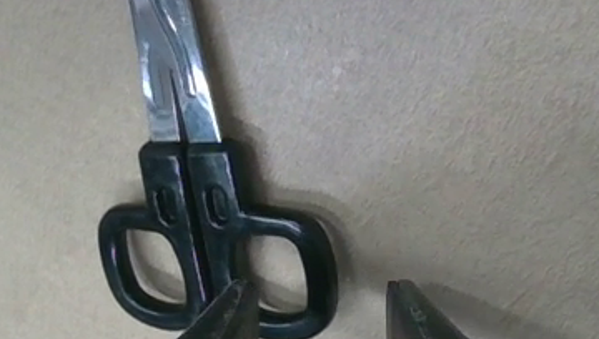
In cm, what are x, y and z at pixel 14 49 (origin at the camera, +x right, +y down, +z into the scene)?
(-6.9, -2.9, 18.0)

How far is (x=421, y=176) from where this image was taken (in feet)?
0.476

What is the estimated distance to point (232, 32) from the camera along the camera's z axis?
0.499 ft

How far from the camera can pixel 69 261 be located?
0.658 ft

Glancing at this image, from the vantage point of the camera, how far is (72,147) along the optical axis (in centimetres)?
18.4

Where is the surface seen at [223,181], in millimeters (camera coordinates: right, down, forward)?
(-16, 3, 157)

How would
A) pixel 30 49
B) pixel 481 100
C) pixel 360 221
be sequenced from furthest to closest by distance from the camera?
pixel 30 49
pixel 360 221
pixel 481 100

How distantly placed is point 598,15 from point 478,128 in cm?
2.9

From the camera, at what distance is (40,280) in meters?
0.209

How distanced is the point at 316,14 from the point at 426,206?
44 mm

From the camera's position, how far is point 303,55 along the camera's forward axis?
14.7 cm

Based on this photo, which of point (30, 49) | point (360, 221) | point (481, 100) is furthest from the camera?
point (30, 49)

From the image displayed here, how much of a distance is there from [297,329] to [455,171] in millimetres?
54

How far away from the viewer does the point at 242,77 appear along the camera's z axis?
15.5 cm

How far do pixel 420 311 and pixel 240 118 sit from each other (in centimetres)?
6.3

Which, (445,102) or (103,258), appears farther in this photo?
(103,258)

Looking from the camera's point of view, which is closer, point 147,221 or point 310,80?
point 310,80

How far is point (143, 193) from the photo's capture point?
179mm

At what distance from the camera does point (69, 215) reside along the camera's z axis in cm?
19.4

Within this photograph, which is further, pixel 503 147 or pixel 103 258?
pixel 103 258

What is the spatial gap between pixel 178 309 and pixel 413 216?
0.068m

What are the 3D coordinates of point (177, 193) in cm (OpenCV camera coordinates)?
(-2.7, 0.6, 16.0)
